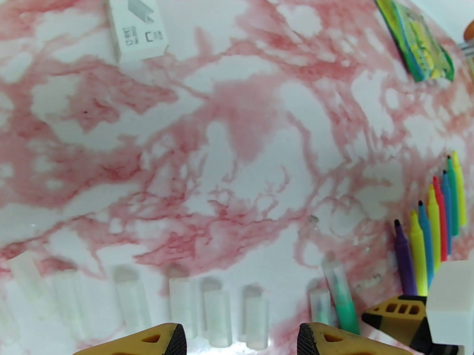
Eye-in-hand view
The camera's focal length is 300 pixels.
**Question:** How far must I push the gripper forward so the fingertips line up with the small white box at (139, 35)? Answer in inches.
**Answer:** roughly 4.5 inches

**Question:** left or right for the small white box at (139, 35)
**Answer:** left

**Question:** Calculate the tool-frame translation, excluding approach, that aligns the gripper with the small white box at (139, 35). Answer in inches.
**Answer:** 1.9 inches to the left; 3.7 inches up

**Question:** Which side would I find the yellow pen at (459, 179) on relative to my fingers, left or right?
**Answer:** right

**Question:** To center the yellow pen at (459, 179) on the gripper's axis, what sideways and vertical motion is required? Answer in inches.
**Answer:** 13.6 inches to the right; 2.6 inches down

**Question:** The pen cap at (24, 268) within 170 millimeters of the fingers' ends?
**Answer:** yep

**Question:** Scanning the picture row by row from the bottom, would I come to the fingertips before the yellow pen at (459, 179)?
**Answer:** yep

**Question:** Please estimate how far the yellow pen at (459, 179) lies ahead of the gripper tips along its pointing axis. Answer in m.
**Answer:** roughly 0.247 meters

